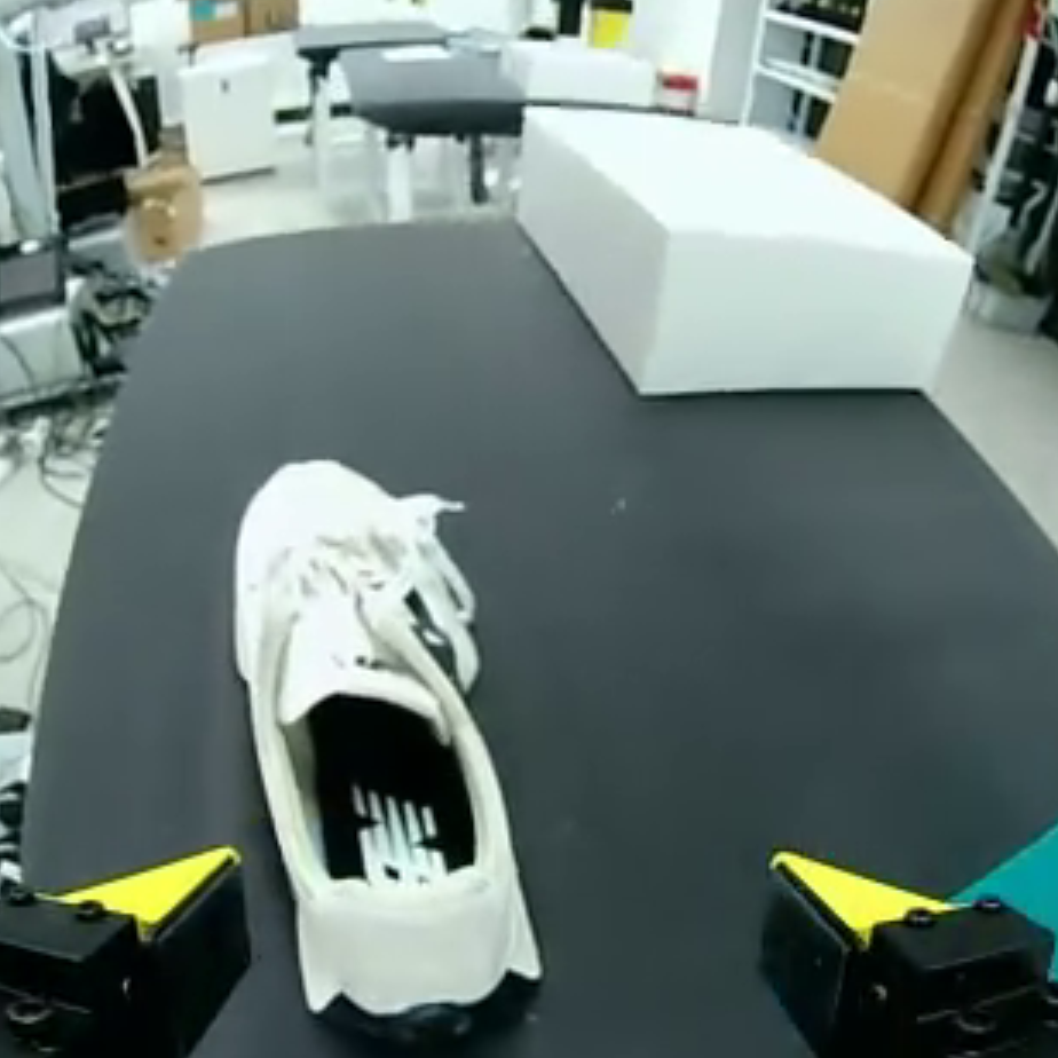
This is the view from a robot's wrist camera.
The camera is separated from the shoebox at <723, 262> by 44 cm.
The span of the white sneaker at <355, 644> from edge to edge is 7 cm.
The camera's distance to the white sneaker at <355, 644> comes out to 25 cm.
